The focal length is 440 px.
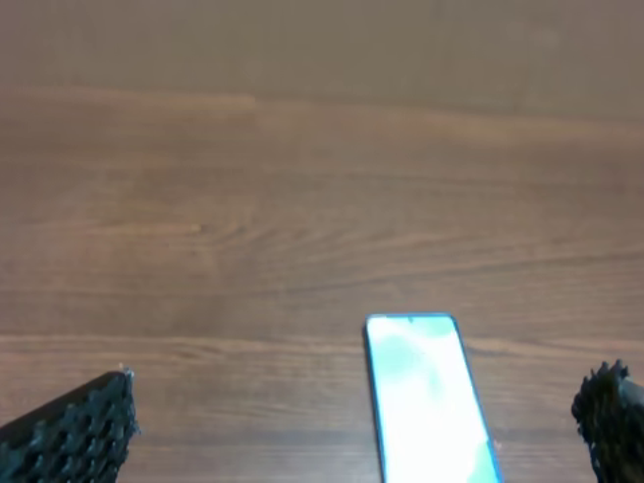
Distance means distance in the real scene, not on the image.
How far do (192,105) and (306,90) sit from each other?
150 mm

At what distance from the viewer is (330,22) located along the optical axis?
0.53m

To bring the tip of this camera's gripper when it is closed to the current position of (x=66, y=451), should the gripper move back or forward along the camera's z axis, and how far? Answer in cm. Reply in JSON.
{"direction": "back", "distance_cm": 3.0}

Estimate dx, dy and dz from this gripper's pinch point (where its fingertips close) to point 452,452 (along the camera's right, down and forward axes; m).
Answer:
(0.082, 0.106, 0.187)

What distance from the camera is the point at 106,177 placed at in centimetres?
45.6

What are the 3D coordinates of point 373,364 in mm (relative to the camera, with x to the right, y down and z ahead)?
(39, 92, 323)

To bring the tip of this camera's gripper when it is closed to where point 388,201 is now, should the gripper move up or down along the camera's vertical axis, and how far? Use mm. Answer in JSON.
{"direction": "up", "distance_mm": 76}

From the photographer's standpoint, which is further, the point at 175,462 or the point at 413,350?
the point at 413,350

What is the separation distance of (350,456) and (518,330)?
177 mm

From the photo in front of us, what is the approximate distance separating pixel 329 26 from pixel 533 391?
45.9cm

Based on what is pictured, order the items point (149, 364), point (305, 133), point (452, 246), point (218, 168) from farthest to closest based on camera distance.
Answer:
point (305, 133) > point (218, 168) > point (452, 246) > point (149, 364)

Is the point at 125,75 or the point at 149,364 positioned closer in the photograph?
the point at 149,364

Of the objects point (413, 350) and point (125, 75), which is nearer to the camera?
point (413, 350)

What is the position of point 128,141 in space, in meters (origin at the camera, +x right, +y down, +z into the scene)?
(-0.218, -0.113, 0.502)

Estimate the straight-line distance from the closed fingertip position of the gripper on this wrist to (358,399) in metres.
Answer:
0.23

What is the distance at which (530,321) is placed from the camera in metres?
0.36

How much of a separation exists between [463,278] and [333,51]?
13.41 inches

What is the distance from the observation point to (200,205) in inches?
17.18

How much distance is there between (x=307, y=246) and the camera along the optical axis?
0.41 meters

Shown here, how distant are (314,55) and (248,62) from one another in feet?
0.28

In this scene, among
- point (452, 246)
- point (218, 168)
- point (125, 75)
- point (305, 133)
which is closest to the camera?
point (452, 246)

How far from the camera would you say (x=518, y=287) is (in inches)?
15.31

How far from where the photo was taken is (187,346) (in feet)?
1.08

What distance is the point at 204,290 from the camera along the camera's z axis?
0.37m

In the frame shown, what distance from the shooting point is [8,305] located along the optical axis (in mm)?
347

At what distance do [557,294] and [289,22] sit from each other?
0.43 meters

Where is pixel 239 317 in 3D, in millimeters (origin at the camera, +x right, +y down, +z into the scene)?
(-65, 60, 351)
